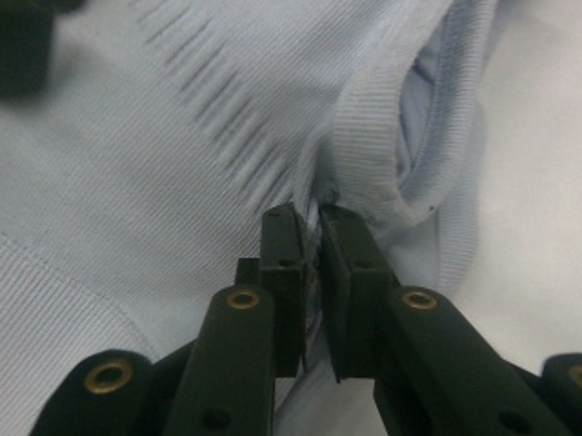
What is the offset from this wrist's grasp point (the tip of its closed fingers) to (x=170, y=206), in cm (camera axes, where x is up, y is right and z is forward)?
(1.0, -4.1, 1.1)

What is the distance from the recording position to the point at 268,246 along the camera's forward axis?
0.285ft

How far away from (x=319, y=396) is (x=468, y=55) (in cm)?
11.5

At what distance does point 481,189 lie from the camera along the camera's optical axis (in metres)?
0.155

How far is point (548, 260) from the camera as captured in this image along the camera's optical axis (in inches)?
5.73

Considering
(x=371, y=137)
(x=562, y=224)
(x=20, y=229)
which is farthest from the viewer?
(x=562, y=224)

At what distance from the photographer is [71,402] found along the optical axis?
0.170 feet

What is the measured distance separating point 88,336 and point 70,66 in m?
0.096

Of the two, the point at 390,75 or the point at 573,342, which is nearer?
the point at 390,75

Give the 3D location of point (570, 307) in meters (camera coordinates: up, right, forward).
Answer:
(-0.031, 0.095, 0.139)

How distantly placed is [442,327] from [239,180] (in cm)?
7.9

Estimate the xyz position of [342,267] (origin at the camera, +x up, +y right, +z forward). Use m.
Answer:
(-0.010, 0.011, 0.082)

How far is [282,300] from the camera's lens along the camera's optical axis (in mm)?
78

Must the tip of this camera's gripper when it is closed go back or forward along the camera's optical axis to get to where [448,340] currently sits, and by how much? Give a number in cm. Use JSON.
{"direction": "back", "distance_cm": 4.9}

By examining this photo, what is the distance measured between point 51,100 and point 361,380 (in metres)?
0.138

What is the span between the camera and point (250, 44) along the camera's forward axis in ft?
0.444

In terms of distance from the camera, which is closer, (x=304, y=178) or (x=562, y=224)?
(x=304, y=178)

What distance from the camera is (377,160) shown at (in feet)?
0.339

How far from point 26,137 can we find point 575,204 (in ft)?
0.664

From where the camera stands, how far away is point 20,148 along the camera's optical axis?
13.2 cm

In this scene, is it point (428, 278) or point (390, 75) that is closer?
point (390, 75)

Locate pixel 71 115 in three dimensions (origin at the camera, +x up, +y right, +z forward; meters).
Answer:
(0.036, -0.077, 0.134)

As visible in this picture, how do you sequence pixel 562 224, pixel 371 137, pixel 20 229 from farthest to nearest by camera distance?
pixel 562 224 > pixel 20 229 > pixel 371 137

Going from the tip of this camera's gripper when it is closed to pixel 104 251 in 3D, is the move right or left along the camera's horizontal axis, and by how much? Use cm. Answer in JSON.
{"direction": "left", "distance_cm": 6.2}

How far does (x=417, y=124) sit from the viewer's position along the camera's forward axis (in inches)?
5.19

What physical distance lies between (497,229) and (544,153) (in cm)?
4.1

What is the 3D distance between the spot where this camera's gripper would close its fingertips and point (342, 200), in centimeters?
1.9
